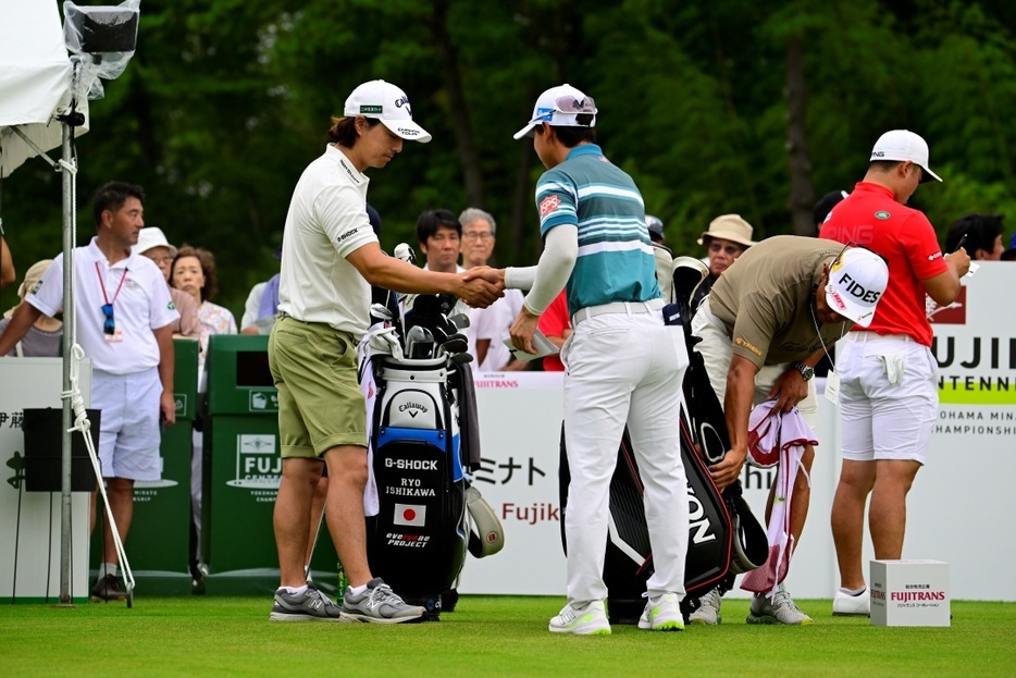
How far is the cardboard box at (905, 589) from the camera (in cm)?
1439.1
